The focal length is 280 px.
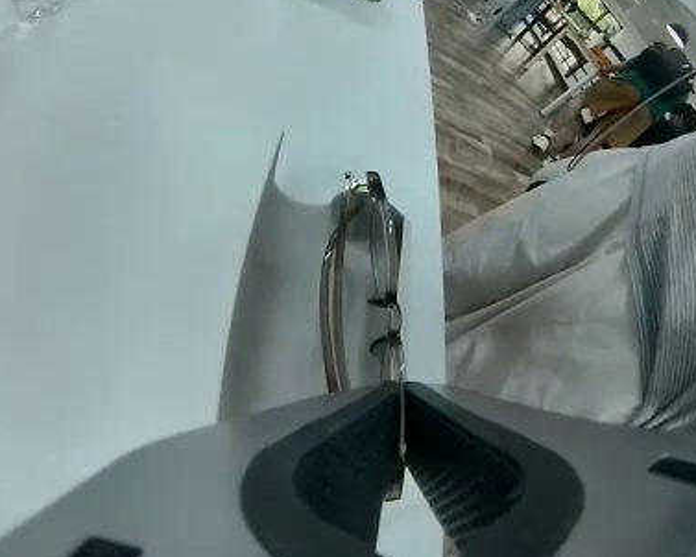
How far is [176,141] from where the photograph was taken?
165 mm

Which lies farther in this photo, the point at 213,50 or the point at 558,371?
the point at 558,371

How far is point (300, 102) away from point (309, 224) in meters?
0.112

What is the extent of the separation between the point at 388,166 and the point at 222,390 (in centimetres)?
19.5

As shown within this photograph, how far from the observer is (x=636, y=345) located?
191mm

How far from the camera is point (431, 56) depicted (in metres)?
1.543

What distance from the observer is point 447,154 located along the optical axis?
52.31 inches

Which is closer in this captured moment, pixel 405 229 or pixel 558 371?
pixel 405 229

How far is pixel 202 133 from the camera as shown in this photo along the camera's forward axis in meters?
0.172

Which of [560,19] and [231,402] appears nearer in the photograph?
[231,402]

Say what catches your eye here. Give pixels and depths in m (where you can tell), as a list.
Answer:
- glossy white table [82, 177]
- open case [248, 343]: 0.153 m

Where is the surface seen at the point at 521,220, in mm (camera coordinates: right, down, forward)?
(261, -85, 361)

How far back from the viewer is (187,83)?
6.93 inches

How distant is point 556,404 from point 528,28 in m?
4.466

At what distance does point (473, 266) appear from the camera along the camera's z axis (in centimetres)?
45.0

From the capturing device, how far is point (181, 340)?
143mm

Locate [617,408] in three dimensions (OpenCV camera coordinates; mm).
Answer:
(281, 154, 205)

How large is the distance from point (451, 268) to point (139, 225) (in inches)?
18.60
